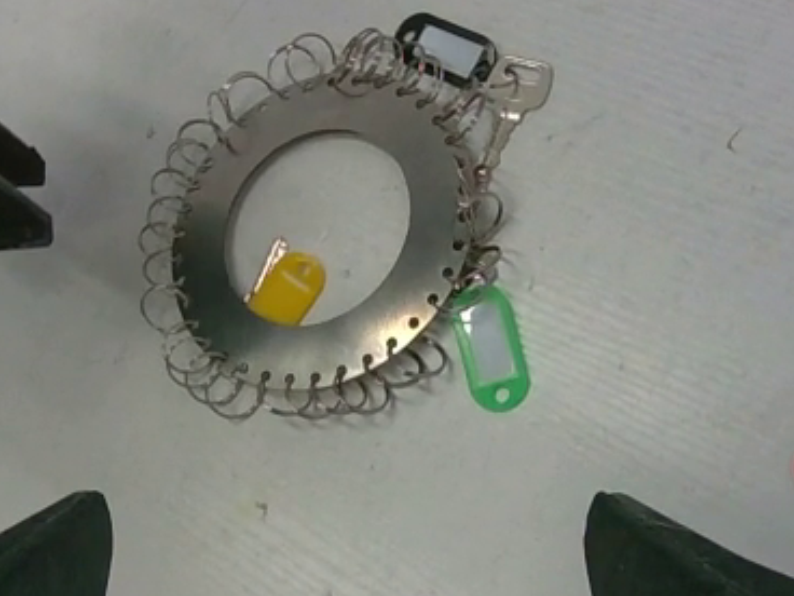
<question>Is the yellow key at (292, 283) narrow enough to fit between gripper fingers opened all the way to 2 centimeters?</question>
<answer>nope</answer>
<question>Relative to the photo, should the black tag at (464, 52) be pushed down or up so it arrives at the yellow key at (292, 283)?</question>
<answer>down</answer>
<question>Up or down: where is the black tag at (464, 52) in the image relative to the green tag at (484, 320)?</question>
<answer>up</answer>
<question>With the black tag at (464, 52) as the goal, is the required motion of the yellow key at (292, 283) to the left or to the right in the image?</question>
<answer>right</answer>
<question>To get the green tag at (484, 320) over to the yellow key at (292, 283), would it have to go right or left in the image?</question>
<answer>left</answer>
